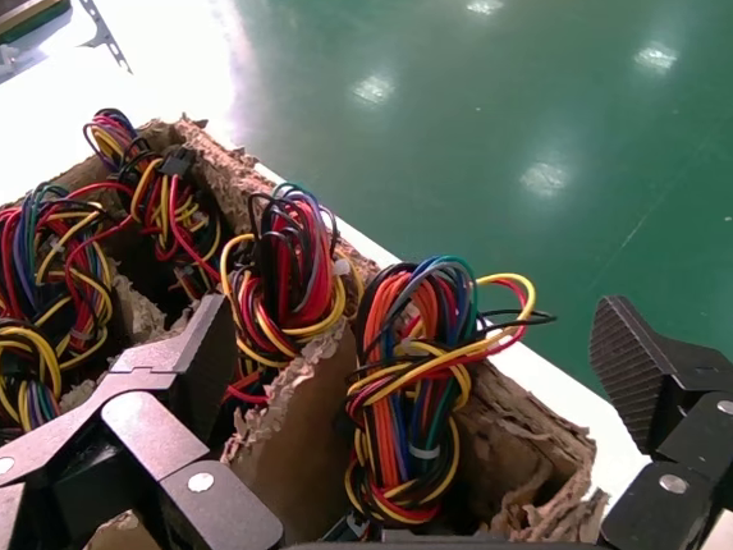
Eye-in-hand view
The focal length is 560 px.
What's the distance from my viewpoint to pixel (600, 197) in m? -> 1.42 m
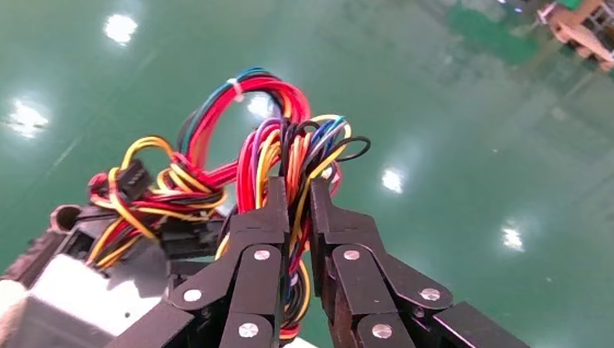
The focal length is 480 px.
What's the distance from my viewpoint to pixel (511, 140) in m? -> 3.16 m
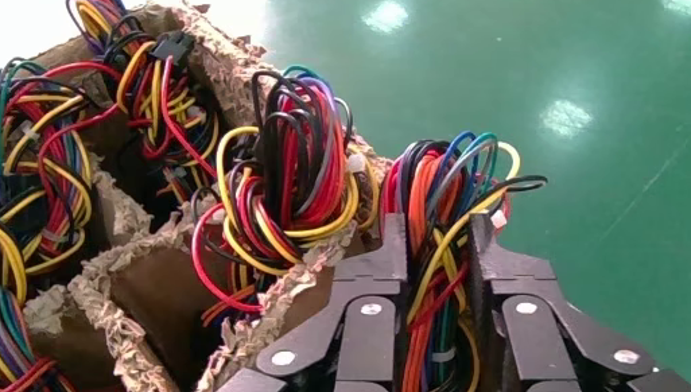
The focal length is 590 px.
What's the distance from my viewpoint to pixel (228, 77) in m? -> 0.27 m
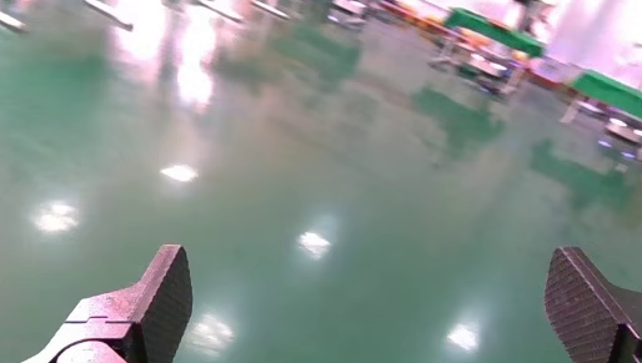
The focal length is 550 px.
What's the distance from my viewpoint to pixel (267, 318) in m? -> 1.88 m
